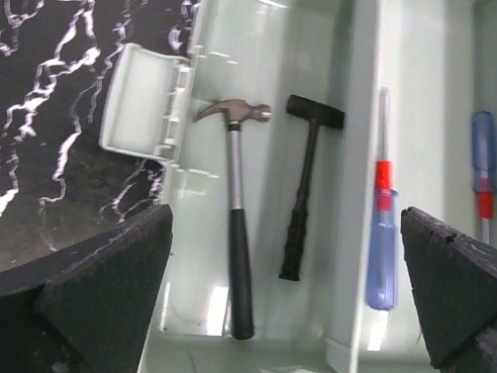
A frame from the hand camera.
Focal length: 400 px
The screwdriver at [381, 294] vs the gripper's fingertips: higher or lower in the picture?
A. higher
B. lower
B.
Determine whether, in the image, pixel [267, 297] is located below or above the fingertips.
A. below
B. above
A.
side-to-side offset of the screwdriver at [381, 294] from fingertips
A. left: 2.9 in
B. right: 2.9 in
B.
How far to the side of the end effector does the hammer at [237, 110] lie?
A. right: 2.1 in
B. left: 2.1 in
B.
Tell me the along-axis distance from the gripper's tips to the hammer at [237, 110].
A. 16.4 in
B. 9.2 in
B.
